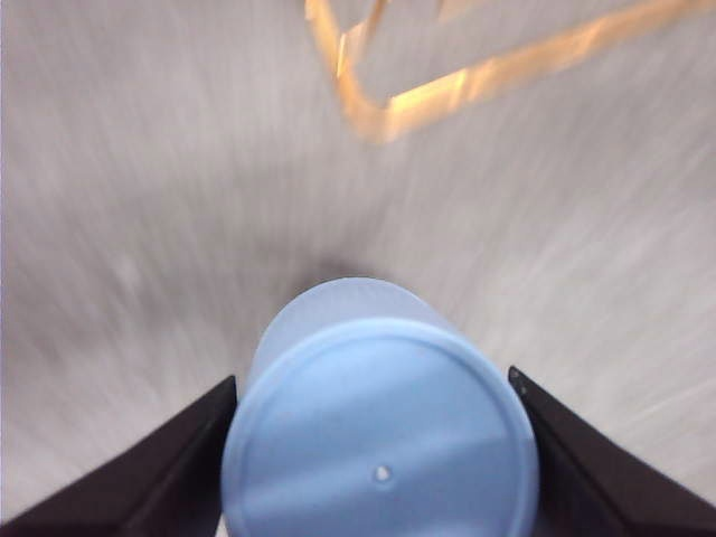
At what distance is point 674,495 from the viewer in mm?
76

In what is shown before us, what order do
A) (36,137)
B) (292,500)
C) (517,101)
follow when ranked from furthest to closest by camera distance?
(517,101)
(36,137)
(292,500)

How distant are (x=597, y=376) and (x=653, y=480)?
0.184 m

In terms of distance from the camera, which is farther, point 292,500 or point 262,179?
point 262,179

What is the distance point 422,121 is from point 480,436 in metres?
0.174

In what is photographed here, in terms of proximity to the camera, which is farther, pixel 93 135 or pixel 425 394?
pixel 93 135

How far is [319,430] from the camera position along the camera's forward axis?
91 mm

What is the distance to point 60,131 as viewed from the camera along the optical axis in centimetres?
21.2

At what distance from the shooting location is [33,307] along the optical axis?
0.210 meters

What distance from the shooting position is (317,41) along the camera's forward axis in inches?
8.96

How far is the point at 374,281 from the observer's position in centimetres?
21.7

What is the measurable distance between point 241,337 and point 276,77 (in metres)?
0.116

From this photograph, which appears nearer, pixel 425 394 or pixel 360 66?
pixel 425 394

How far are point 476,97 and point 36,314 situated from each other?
214mm

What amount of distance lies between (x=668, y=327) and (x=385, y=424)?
0.220 metres

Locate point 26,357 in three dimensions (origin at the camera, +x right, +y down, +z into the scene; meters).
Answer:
(-0.142, 0.037, 0.210)

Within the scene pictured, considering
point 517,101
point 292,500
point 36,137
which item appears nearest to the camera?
point 292,500

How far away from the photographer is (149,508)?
0.078 m

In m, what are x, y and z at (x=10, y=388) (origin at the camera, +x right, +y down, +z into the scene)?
(-0.148, 0.050, 0.209)

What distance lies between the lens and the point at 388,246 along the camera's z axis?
234 mm

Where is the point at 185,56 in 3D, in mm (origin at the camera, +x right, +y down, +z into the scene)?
(-81, -91, 220)

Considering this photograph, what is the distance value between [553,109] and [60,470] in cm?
27.1

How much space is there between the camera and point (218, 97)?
0.729 ft
